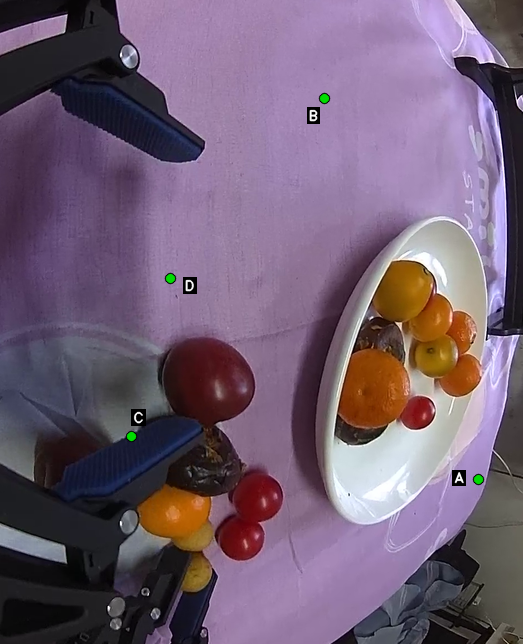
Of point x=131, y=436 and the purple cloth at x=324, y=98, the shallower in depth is point x=131, y=436.
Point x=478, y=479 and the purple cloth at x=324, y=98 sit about 63.2cm from each other.
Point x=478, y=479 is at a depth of 48.2cm.
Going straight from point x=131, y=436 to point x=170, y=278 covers 7.2cm.
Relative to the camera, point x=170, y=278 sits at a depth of 14.8cm.
